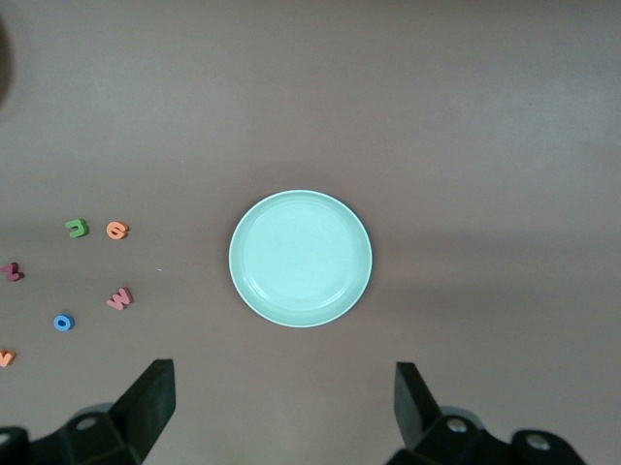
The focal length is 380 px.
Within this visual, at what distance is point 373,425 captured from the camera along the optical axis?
1.975ft

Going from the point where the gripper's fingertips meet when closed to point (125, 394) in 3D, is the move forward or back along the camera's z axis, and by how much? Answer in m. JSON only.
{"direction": "back", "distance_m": 0.042}

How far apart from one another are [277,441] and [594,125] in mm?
665

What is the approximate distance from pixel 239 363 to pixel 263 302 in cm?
11.4

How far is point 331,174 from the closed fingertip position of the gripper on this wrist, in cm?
38.6

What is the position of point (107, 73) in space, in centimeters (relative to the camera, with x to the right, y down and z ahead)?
(-27.4, -21.4, 49.5)

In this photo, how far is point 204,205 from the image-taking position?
531 mm

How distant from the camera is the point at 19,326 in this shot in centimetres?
57.1

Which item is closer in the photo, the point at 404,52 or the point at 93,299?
the point at 404,52

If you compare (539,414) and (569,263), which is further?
(539,414)

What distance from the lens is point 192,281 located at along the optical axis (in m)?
0.555

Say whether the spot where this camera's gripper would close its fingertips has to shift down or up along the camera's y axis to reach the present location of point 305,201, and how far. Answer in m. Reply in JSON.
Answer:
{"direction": "up", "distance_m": 0.105}

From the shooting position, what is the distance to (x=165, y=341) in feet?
1.886

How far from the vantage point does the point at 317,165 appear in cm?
51.8

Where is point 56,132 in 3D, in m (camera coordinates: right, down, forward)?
(-0.352, -0.140, 0.511)

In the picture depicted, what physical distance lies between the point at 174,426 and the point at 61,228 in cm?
35.8

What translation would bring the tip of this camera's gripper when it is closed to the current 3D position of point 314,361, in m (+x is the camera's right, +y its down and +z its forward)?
(0.014, 0.138, 0.416)

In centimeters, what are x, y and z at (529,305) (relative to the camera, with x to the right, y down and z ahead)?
(32.4, 10.7, 55.8)

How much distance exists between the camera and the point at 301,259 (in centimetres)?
54.1

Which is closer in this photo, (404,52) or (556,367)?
(404,52)

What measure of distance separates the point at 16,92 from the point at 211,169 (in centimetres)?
27.7

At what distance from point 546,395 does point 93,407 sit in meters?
0.724

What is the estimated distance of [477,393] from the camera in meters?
0.588

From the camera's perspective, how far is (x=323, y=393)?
23.27 inches

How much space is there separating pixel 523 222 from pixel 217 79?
468mm
